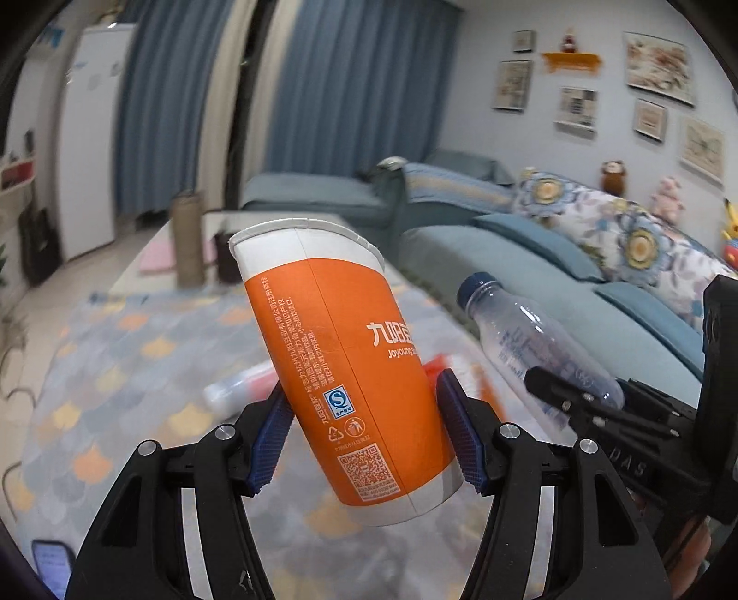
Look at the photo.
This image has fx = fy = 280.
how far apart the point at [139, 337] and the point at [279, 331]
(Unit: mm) Roughly 408 mm.
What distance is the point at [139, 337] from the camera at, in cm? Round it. Roughly 33 cm.
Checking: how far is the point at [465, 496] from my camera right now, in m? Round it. Roughly 0.23 m.
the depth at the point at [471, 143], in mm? Roughly 1914 mm.
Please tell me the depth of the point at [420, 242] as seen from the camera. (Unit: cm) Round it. Roughly 114 cm.
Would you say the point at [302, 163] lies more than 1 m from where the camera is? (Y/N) Y.
